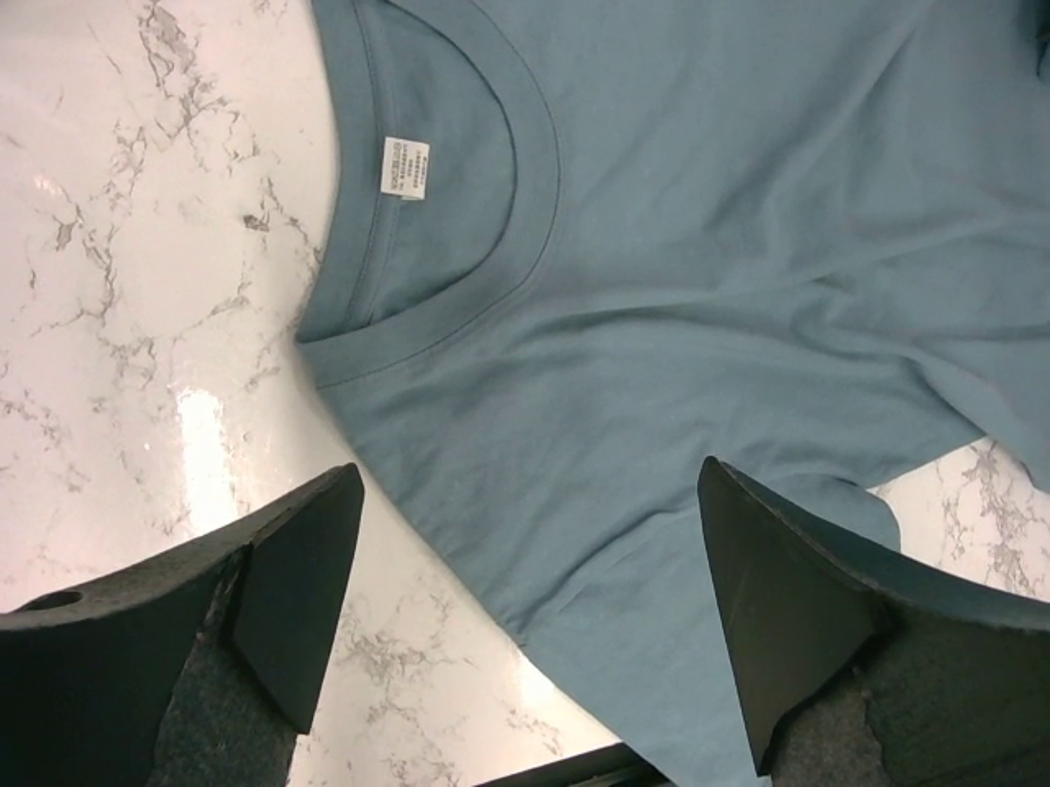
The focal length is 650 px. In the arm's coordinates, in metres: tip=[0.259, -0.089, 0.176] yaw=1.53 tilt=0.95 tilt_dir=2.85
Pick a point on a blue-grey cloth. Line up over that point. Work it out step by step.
Blue-grey cloth: pixel (742, 230)
Going straight down, the gripper lands at: (418, 444)
Gap right in the picture ≈ 0.183 m
Gap up in the picture ≈ 0.118 m
Picture right, in the arm's axes = (cos(yaw), sin(yaw)) = (cos(1.53), sin(1.53)) = (0.041, 0.999)
Picture up, in the arm's axes = (-sin(yaw), cos(yaw)) = (-0.999, 0.041)
Move = gap right * picture right + gap up * picture up = 0.183 * (0.041, 0.999) + 0.118 * (-0.999, 0.041) = (-0.110, 0.188) m
Goal = tip + move = (0.259, -0.089) + (-0.110, 0.188) = (0.149, 0.099) m
Length of the move = sqrt((-0.110)^2 + 0.188^2) = 0.218 m
Lined up before moving (within 0.02 m)? 0.218 >= 0.02, so no
